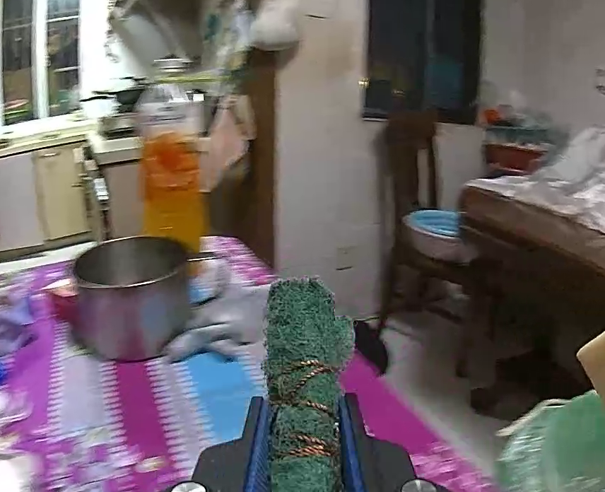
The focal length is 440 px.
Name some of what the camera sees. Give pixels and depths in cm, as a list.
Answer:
- steel pot (132, 293): 38.0 cm
- chair (413, 153): 169.6 cm
- orange juice bottle (171, 173): 52.7 cm
- grey cloth (224, 321): 41.8 cm

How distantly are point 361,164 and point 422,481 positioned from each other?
1.649 meters

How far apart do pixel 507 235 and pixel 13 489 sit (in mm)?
893

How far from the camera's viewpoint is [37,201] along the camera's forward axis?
2.537 m

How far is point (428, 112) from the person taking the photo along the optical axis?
170.6 centimetres

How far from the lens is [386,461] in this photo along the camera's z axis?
0.272ft

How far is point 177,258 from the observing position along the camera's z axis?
477 mm

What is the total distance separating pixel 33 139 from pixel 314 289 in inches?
124.12

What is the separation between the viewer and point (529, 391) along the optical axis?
116.1 cm

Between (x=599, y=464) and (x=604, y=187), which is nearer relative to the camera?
(x=599, y=464)

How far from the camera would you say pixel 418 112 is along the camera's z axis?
5.486 ft

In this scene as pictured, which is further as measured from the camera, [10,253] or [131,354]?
[10,253]

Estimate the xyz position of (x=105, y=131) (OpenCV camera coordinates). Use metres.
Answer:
(-0.987, -0.605, 1.990)

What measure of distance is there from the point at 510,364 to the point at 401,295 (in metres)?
0.581

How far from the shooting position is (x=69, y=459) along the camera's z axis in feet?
0.889

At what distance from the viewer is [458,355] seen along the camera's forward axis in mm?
1526

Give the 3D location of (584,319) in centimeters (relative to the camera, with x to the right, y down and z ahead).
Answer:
(52.6, 11.9, 67.7)

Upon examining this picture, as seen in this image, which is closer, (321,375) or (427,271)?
(321,375)
